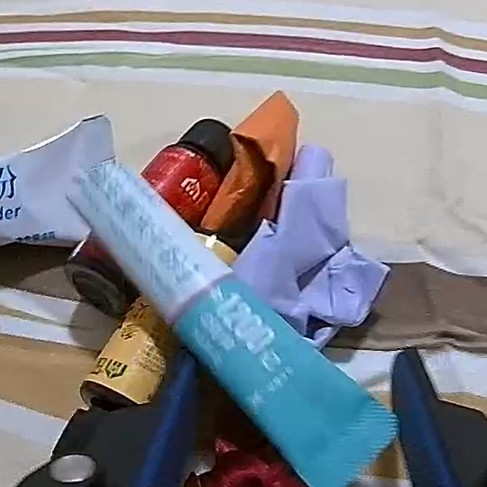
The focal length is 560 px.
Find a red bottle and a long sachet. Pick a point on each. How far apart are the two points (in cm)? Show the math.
Red bottle: pixel (193, 177), depth ≈ 16.3 cm
Long sachet: pixel (279, 355), depth ≈ 11.2 cm
Offset across the image ≈ 4.9 cm
Depth offset = 16.3 - 11.2 = 5.1 cm
Straight-line distance = sqrt(offset across the image^2 + depth offset^2) = sqrt(4.9^2 + 5.1^2) = 7.1 cm
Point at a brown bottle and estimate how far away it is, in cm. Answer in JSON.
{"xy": [124, 355], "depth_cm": 12.2}
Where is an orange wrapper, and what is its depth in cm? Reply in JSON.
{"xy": [259, 148], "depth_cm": 15.0}
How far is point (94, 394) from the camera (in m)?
0.12
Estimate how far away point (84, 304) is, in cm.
15.5
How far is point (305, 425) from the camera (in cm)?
10.5
